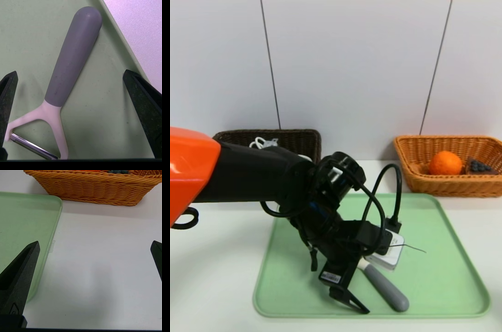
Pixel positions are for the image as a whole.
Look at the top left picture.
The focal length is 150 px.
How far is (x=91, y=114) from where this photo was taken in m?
0.146

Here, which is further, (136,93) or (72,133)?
(72,133)

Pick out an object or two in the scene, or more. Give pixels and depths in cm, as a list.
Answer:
- peeler handle (78, 46): 11.6 cm

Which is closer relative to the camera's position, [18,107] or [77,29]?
[77,29]

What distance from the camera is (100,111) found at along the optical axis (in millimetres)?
146

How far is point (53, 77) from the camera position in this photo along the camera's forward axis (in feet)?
0.421

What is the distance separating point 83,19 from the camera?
11.2 cm

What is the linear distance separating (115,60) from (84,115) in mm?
61

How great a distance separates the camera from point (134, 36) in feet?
0.446

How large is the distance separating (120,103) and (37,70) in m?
0.089

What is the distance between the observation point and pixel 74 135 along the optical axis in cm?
14.9

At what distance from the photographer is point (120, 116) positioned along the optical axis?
14.6 cm

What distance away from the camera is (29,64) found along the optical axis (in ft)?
0.486

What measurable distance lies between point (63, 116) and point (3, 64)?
8.7 centimetres

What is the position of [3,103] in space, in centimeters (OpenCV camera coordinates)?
(-4.7, 1.3, 8.3)

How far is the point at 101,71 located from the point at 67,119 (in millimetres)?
58

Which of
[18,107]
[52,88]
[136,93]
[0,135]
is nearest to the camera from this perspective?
[0,135]

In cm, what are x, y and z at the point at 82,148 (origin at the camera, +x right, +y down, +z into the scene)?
(0.1, 6.9, 15.0)
